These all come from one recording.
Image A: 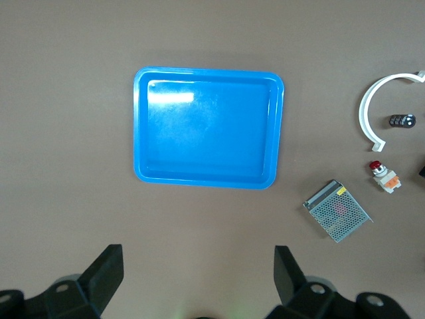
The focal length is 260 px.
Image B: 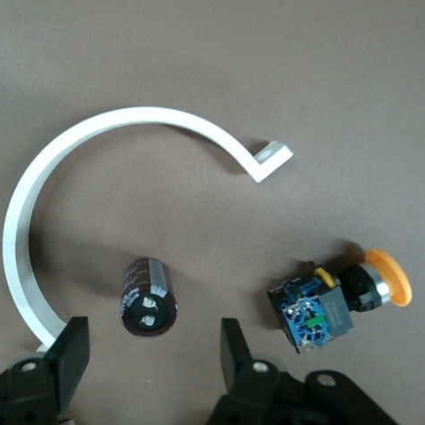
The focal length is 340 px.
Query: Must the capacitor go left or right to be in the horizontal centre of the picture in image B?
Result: right
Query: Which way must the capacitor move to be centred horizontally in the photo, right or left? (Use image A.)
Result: left
